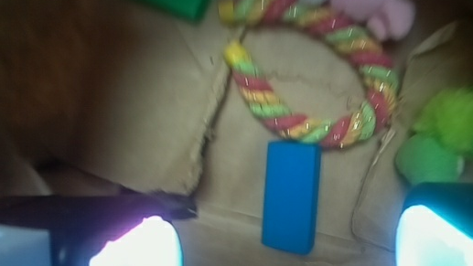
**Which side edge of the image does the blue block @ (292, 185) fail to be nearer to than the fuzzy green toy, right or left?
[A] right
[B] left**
A

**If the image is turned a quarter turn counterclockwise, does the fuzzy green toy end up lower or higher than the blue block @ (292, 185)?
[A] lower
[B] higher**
B

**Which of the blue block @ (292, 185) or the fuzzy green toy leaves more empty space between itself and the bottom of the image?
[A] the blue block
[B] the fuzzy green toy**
B

